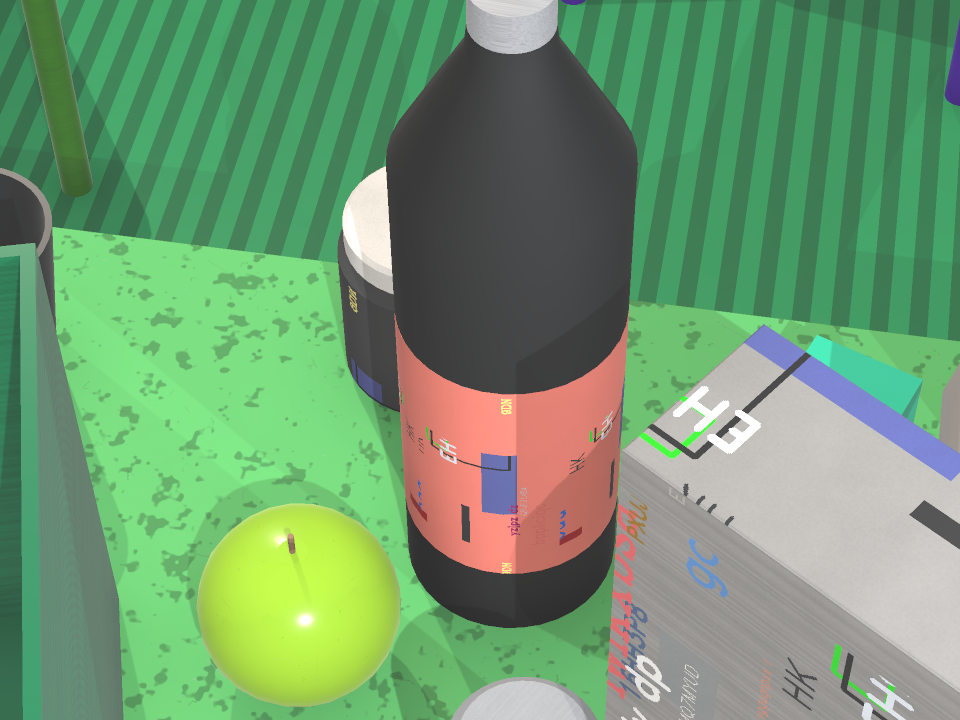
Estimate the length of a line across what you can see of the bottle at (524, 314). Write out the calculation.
Physical span: about 8.6 cm
Opposite edges: (394, 314), (628, 314)
Apparent span = 628 - 394 = 234 px
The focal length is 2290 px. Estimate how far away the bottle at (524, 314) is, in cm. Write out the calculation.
Distance = focal length * physical span / apparent span = 2290 * 8.6 / 234 = 84.2 cm
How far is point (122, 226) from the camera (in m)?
2.015
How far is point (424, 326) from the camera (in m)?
0.822
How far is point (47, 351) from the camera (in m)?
0.794
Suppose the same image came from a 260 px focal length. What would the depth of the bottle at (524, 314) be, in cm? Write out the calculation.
Distance = focal length * physical span / apparent span = 260 * 8.6 / 234 = 9.6 cm
